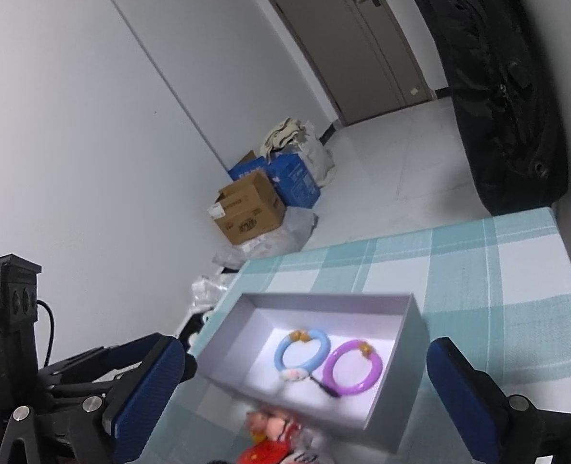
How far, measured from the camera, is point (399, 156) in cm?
149.3

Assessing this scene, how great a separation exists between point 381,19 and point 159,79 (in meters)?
1.672

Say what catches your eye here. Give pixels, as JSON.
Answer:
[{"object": "blue ring", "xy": [302, 352]}]

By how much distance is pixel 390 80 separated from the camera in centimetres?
207.1

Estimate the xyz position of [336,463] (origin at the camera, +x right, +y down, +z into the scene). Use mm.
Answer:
(33, 163, 161)

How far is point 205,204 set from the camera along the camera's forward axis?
52.83 inches

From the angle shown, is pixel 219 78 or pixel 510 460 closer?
pixel 510 460

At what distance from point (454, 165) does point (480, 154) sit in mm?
916

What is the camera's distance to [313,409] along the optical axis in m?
0.209

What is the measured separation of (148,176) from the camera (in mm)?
1127

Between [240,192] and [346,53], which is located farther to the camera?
[346,53]

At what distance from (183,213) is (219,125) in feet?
1.786

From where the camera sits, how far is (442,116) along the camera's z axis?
5.428 ft

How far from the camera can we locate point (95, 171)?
0.946m

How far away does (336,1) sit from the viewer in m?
1.778

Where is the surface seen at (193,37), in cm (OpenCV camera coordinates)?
(-54.7, -112.5, 139.3)

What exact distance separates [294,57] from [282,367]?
2.536 m

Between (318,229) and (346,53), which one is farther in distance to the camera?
(346,53)
